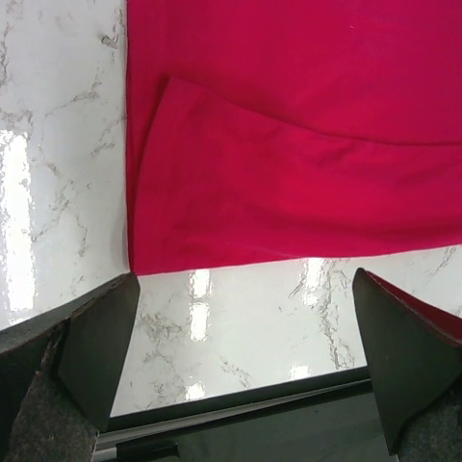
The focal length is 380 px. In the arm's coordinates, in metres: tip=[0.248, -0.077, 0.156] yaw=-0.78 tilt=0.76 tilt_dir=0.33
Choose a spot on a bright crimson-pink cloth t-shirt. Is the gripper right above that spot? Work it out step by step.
Bright crimson-pink cloth t-shirt: at (298, 127)
Going straight down, the gripper lands at: (169, 220)
Error right in the image ≈ 0.107 m
Error up in the image ≈ 0.068 m
Image right, in the arm's axes = (cos(yaw), sin(yaw)) = (cos(-0.78), sin(-0.78)) = (0.711, -0.703)
Image up, in the arm's axes = (-sin(yaw), cos(yaw)) = (0.703, 0.711)
Move = error right * image right + error up * image up = 0.107 * (0.711, -0.703) + 0.068 * (0.703, 0.711) = (0.124, -0.027) m
Goal = tip + move = (0.248, -0.077) + (0.124, -0.027) = (0.372, -0.104) m
Distance to move = sqrt(0.124^2 + (-0.027)^2) = 0.127 m
Lined up (within 0.02 m)? 0.127 >= 0.02, so no
